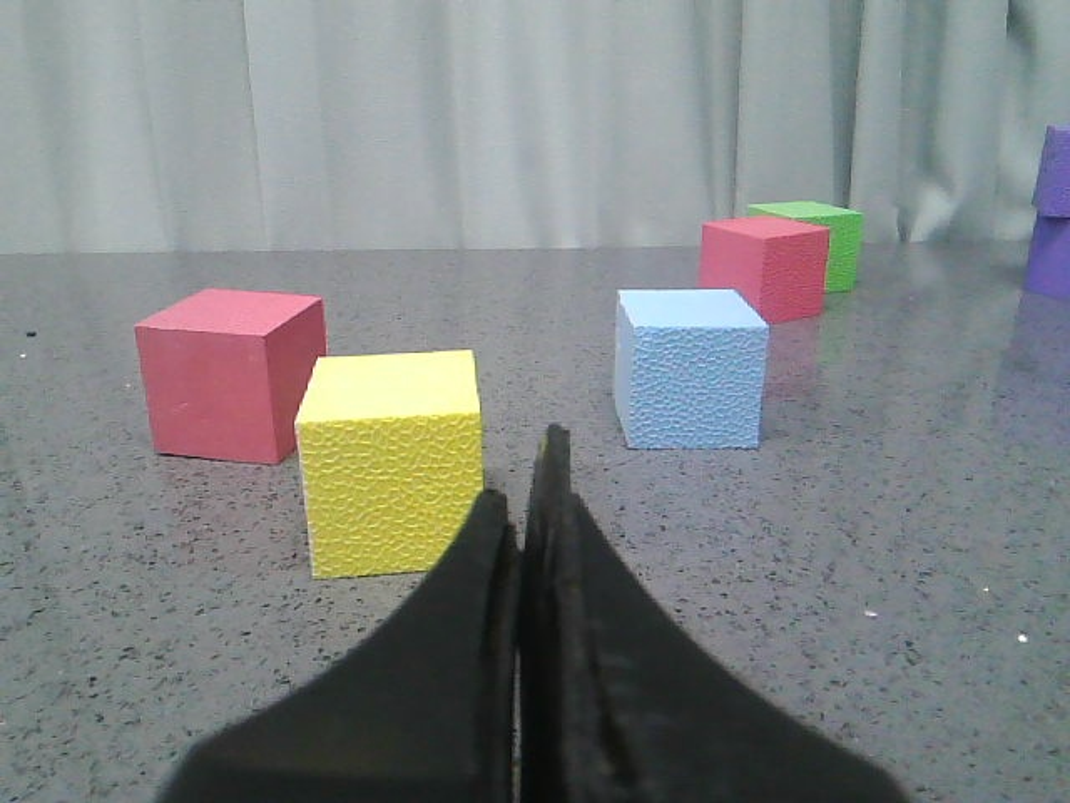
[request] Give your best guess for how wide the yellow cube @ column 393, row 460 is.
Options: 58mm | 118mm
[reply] 58mm
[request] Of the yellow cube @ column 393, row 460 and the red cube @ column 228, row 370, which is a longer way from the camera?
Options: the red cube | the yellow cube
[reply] the red cube
